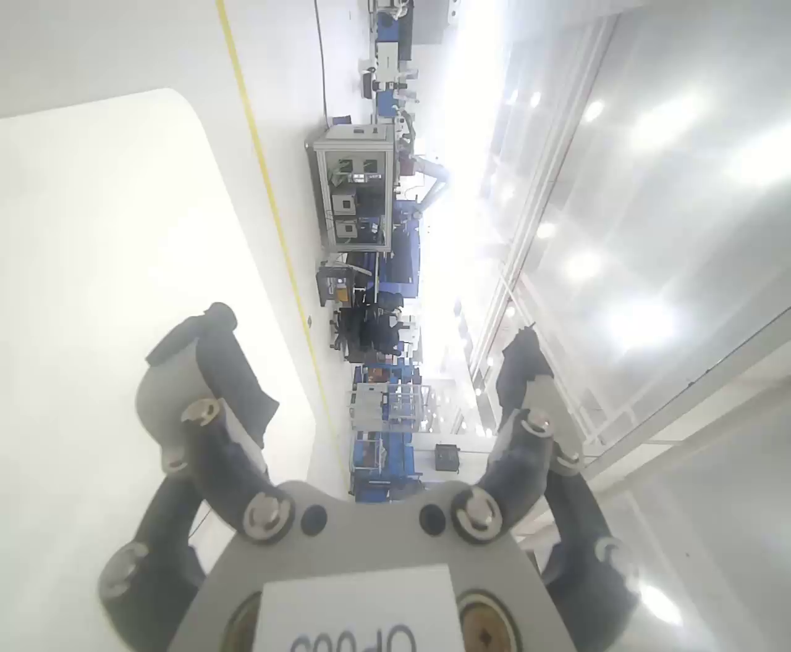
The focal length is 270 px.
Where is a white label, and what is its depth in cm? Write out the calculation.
Pixel: (402, 610)
Edges: (261, 608), (456, 608)
Span in the image = 456 - 261 = 195 px
Real span: about 3.8 cm
Distance from the camera = focal length * real span / span in the image = 270 * 3.8 / 195 = 5.3 cm
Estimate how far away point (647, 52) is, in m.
3.074
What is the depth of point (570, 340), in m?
4.410
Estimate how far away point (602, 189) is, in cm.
386.9
